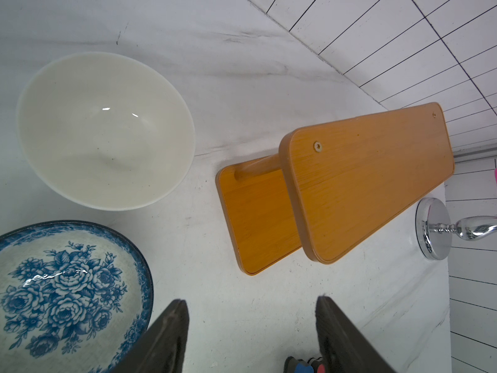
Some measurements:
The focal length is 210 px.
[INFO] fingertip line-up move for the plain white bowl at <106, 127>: Left: 14 cm, then up: 4 cm
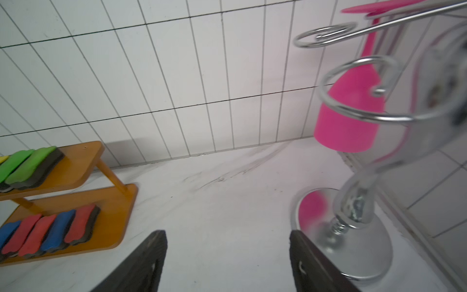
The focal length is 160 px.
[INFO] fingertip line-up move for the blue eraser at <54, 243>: Left: 34 cm, then down: 21 cm
